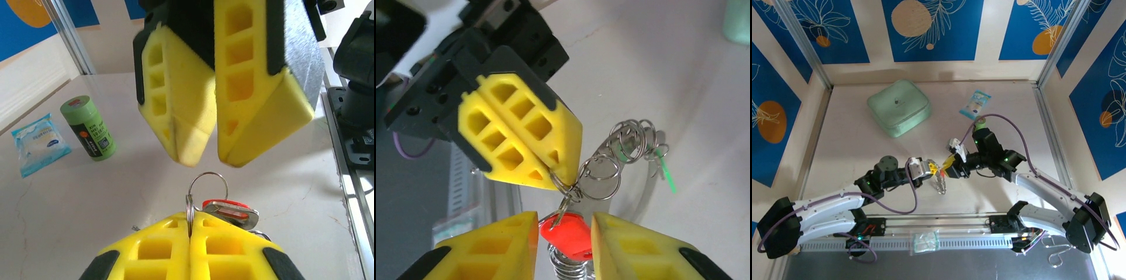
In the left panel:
Q1. With 600 millimeters more along my pointing direction, would I still be short of the small upright green cylinder near x=89, y=128? Return a boolean.
A1. False

Q2. How far across, left or right, is the small upright green cylinder near x=89, y=128 from the jaws? [millimetres] Use signs: + is right.
A2. -160

